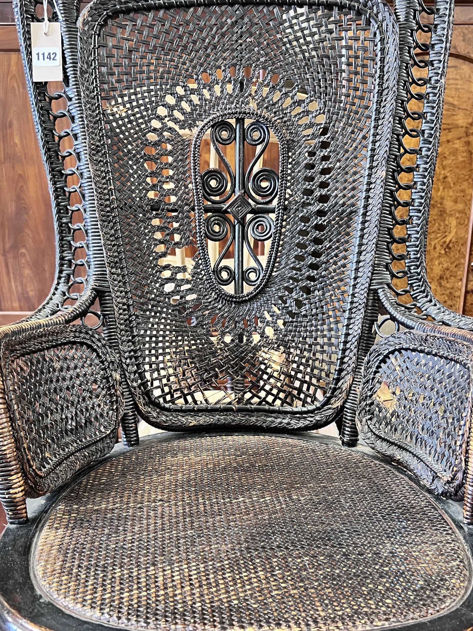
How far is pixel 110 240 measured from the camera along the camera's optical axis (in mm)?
942

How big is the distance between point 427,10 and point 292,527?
0.80m

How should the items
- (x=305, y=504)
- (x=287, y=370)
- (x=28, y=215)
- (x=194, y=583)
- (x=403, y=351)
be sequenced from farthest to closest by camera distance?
1. (x=28, y=215)
2. (x=287, y=370)
3. (x=403, y=351)
4. (x=305, y=504)
5. (x=194, y=583)

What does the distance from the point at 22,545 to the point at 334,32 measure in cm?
89

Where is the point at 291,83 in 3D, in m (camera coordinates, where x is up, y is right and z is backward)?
(0.39, 0.09, -1.00)

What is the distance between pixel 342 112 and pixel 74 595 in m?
0.81

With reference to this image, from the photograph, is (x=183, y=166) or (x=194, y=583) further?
(x=183, y=166)

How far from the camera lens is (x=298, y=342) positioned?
39.9 inches

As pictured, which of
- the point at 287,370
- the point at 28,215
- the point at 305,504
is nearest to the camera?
the point at 305,504

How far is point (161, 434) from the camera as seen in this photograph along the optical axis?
0.96 meters

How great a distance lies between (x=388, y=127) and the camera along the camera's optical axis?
3.07 feet

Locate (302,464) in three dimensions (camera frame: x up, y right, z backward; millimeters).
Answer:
(-208, 92, -805)

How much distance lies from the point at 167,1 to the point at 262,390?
660 millimetres

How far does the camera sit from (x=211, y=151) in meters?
1.31

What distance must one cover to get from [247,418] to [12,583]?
0.50m

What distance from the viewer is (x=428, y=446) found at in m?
0.73

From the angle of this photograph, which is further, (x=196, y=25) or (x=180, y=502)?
(x=196, y=25)

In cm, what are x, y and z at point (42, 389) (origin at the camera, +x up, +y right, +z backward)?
(-9, -24, -73)

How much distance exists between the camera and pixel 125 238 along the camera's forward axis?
0.96 metres

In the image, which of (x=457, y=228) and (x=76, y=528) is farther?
(x=457, y=228)

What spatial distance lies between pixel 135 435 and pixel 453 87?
1.59 m

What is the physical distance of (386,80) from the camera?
3.09 ft

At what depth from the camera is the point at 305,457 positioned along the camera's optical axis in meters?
0.83
